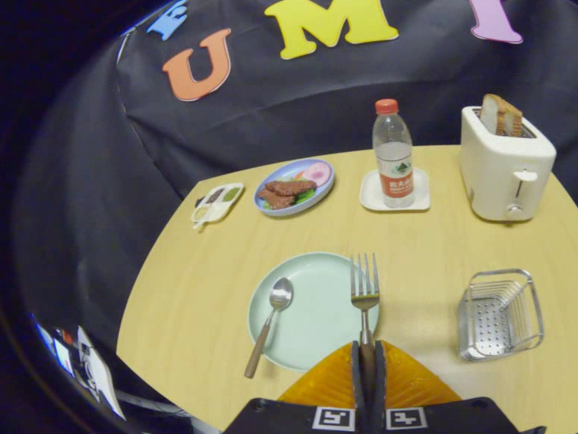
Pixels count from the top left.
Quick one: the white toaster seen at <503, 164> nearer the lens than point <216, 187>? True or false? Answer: True.
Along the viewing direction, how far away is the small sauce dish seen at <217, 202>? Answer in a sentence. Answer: The camera's distance to the small sauce dish seen at <217, 202> comes out to 70.6 centimetres.
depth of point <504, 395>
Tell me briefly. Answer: The camera's distance to point <504, 395> comes out to 11.4 centimetres.
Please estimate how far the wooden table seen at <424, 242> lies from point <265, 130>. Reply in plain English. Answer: Straight-line distance, the wooden table seen at <424, 242> to point <265, 130>: 67.1 centimetres.
